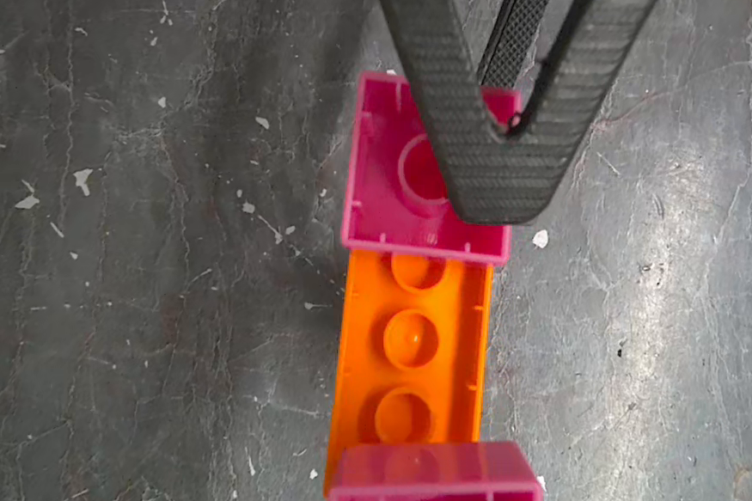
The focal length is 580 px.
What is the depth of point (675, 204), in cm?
26.2
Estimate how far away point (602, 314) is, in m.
0.26
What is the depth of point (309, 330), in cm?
24.7
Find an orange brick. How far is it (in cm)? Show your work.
Pixel: (418, 301)
Endpoints: (338, 370), (481, 386)
Span in the image = sqrt((481 - 338)**2 + (386 - 370)**2) = 144 px
True span ~ 2.7 cm
Distance from the camera = focal length * true span / span in the image = 580 * 2.7 / 144 = 10.9 cm
